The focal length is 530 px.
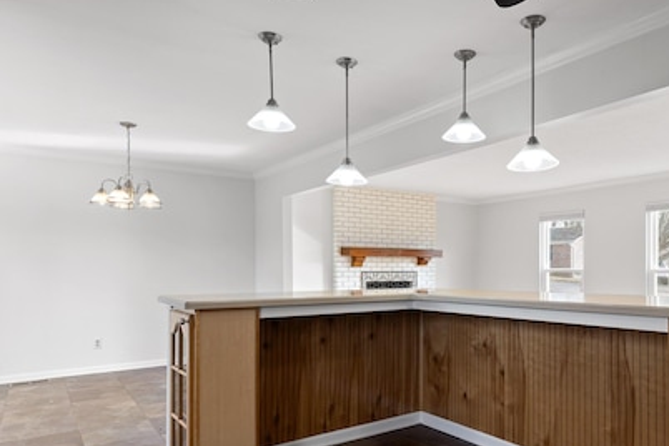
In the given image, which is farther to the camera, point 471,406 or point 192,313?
point 471,406

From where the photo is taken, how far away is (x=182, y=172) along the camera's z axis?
6863 millimetres

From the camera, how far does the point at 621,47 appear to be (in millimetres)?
2800

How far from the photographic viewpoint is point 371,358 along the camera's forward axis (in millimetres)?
3557

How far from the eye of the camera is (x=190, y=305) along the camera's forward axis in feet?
8.56

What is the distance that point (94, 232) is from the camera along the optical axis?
632 cm

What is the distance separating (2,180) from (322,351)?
4.33 m

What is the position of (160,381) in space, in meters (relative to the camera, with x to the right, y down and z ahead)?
(-1.78, 1.66, 5.60)

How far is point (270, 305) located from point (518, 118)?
6.64ft

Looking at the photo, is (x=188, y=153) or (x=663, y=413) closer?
(x=663, y=413)

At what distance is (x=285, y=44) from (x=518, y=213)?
5925 millimetres

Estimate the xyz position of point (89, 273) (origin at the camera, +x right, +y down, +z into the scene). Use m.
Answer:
(-2.71, 0.59, 6.26)

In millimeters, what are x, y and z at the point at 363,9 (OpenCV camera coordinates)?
(164, -1087, 2789)

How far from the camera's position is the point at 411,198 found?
788 cm

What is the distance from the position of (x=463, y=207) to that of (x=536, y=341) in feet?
19.8

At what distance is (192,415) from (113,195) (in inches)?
109

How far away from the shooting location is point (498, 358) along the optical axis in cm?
310

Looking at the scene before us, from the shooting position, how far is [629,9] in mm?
2584

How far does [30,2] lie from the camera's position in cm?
292

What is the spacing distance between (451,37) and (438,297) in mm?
1538

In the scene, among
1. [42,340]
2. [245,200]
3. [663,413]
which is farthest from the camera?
[245,200]

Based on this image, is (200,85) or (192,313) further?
(200,85)

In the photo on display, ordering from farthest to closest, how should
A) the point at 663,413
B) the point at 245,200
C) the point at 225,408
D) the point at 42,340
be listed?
the point at 245,200 > the point at 42,340 > the point at 225,408 > the point at 663,413
